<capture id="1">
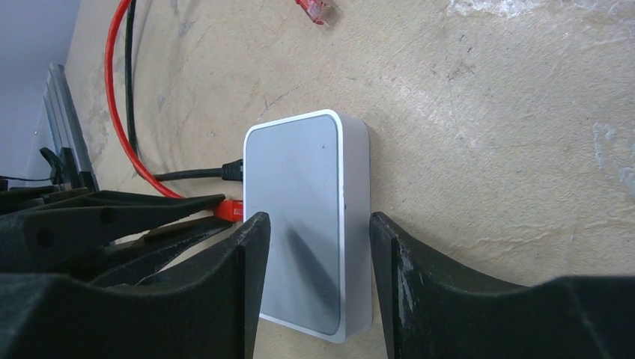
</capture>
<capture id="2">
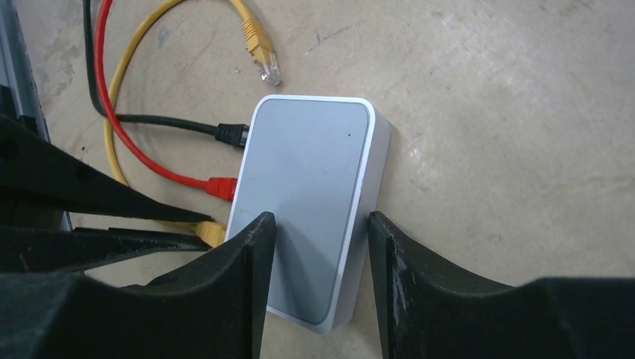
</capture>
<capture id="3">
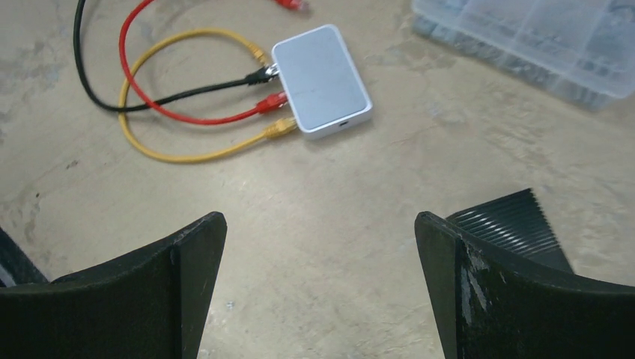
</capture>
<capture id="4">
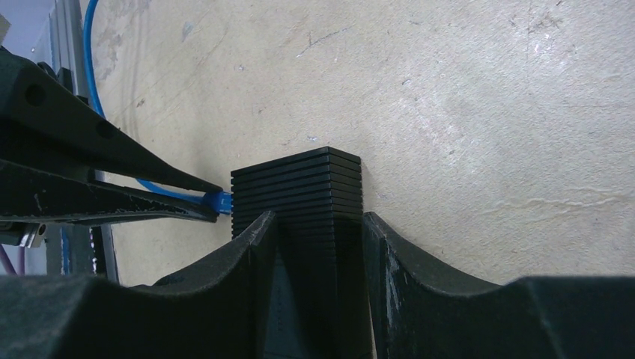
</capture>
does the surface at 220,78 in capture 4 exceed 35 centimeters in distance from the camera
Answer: no
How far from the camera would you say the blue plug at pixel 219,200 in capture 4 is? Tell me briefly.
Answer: Close to 19.6 centimeters.
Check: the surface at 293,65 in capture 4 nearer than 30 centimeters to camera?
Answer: yes
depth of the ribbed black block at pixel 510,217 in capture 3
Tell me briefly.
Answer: Looks like 25.2 centimeters.
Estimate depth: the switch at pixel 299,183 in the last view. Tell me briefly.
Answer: Its depth is about 14.7 centimeters.
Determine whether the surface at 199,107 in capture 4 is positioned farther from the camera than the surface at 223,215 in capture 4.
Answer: yes
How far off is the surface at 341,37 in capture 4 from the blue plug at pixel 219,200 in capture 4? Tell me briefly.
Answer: Somewhere around 11.9 centimeters.
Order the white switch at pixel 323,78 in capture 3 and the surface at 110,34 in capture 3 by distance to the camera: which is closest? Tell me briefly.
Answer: I'd say the white switch at pixel 323,78 in capture 3.
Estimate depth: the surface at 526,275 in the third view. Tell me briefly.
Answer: It's about 7.6 centimeters away.
